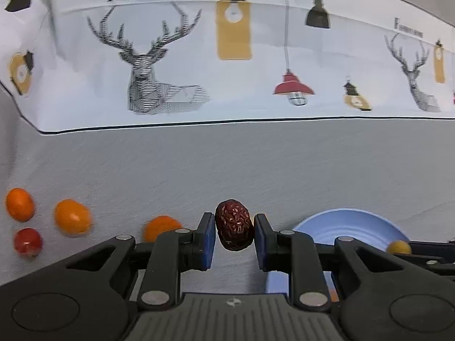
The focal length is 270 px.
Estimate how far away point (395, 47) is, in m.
0.537
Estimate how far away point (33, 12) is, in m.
0.301
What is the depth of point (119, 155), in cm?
31.9
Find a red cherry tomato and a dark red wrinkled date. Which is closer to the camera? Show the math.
Red cherry tomato: at (28, 241), depth ≈ 19.5 cm
Dark red wrinkled date: at (235, 228), depth ≈ 14.5 cm
Compare the depths: 14.5 < 19.5
Answer: dark red wrinkled date
